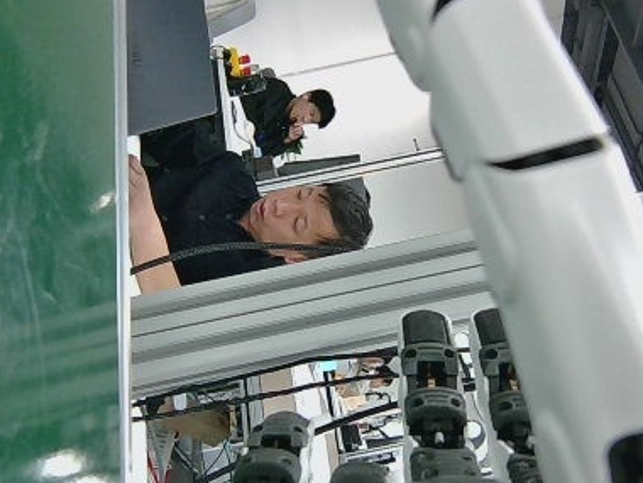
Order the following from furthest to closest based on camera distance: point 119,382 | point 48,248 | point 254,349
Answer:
point 254,349 → point 119,382 → point 48,248

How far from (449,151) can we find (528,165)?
0.014m

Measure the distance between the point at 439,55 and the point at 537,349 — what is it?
0.127ft

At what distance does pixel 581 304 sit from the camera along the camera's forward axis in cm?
6.9

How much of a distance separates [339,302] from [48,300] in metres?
0.271

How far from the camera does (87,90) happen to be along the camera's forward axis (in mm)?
355

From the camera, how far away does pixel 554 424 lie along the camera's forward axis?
0.069m

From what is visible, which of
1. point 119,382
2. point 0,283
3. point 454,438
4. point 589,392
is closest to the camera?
point 589,392

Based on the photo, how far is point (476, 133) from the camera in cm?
8.1

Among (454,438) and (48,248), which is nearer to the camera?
(454,438)

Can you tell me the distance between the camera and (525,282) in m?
0.073

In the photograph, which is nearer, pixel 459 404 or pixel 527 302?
pixel 527 302

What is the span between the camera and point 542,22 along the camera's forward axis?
0.302 ft

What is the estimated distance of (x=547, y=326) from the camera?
71 millimetres

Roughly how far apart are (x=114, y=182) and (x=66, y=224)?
84mm

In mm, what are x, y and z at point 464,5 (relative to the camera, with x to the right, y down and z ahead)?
(17, -28, 94)

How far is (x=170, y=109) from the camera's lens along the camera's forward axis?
3.778ft

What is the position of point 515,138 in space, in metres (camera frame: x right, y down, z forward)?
(0.019, -0.010, 0.077)

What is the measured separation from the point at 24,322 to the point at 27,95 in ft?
0.281

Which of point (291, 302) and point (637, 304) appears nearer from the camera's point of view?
point (637, 304)

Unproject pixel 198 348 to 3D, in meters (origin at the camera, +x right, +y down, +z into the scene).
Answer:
(-0.079, 0.069, 0.512)

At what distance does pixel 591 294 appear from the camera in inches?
2.71
